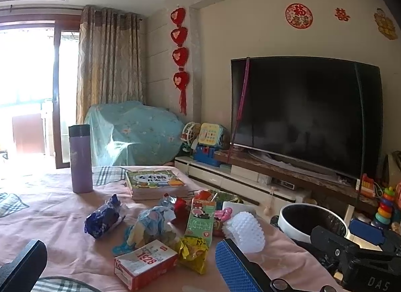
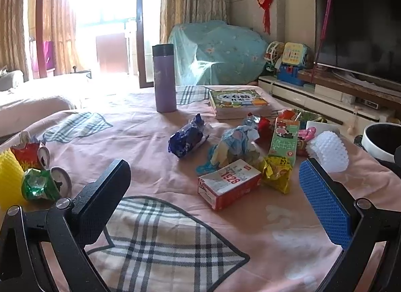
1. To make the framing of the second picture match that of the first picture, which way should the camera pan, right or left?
right
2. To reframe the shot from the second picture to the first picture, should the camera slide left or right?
right
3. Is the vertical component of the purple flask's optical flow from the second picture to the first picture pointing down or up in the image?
down
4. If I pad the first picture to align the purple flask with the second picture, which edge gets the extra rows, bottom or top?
bottom
